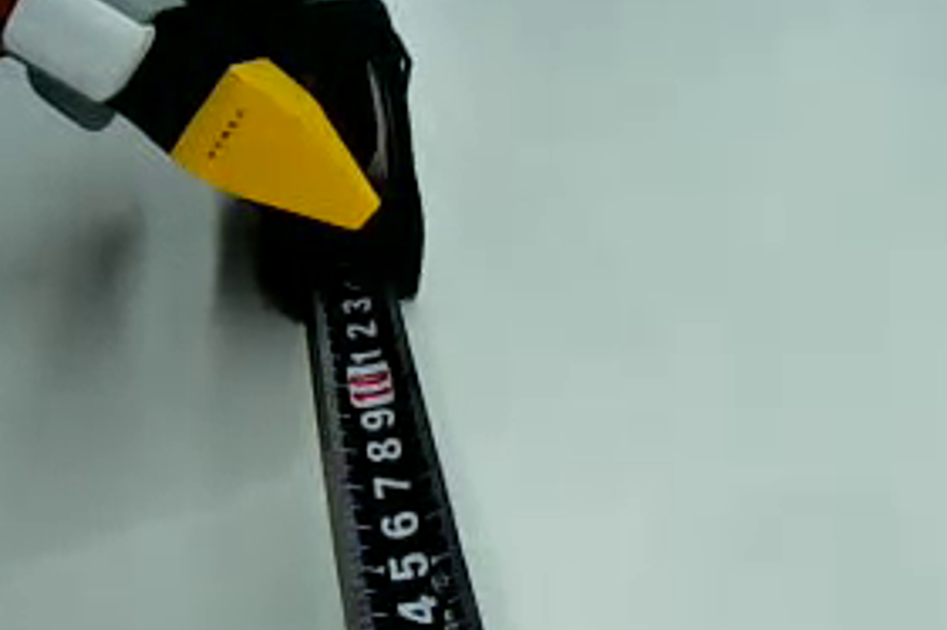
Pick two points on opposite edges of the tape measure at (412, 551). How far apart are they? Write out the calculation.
Real size: about 2.4 cm
Opposite edges: (341, 571), (458, 539)
Size in the image = sqrt((458 - 341)^2 + (571 - 539)^2) = 121 px
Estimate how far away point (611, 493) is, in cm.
16.5
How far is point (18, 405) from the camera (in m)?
0.19
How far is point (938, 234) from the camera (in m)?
0.23
